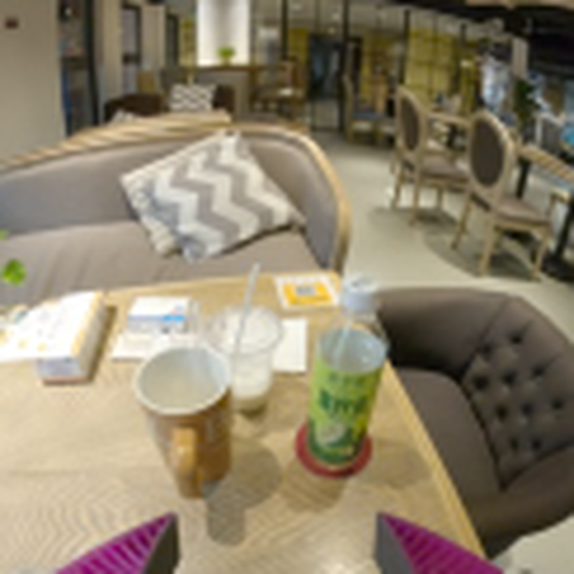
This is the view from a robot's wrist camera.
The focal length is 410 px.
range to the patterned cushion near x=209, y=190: 1.31 meters
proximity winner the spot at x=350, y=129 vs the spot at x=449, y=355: The spot at x=449, y=355
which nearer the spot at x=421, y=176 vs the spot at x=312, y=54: The spot at x=421, y=176
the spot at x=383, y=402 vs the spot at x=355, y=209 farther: The spot at x=355, y=209
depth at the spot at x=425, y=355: 0.92 meters
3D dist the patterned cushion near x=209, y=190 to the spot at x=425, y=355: 0.84 meters
